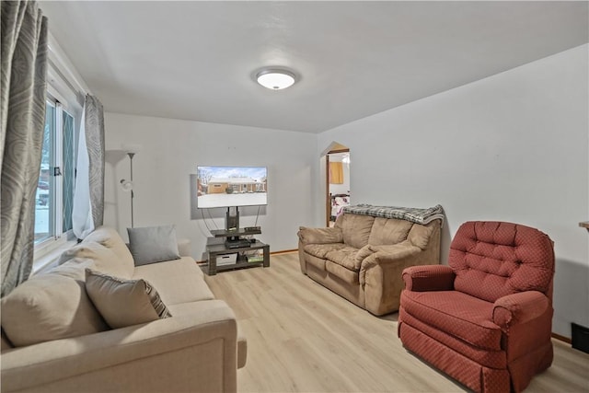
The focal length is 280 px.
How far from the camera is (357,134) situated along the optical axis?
4.61 metres

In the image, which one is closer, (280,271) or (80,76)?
(80,76)

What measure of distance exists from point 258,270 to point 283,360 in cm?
230

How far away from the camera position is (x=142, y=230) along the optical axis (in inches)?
125

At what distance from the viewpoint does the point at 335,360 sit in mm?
2115

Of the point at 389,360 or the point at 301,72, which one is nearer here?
the point at 389,360

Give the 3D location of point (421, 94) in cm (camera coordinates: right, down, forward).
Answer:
(149, -119, 332)

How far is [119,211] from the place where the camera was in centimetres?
418

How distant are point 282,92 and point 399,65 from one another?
127 centimetres

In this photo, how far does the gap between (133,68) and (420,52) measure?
2.45 metres

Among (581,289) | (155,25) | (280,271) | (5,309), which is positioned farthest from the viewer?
(280,271)

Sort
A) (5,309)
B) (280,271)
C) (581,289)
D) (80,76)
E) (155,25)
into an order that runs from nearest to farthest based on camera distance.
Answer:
(5,309) → (155,25) → (581,289) → (80,76) → (280,271)

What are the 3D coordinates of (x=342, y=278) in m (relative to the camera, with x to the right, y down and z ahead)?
(0.53, 0.90, 3.14)

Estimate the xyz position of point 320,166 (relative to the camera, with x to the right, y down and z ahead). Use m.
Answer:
(0.52, -0.60, 5.62)

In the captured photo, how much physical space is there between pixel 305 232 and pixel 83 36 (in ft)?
10.1

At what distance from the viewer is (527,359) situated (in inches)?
70.4

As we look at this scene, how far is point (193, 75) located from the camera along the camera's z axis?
270 centimetres

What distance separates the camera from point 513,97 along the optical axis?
8.59 ft

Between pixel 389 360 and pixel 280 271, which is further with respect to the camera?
pixel 280 271

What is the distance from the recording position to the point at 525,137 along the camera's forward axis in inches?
101

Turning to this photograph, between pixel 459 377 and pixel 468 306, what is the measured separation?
1.46ft

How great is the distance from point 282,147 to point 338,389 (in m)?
4.16

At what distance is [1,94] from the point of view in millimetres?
1130
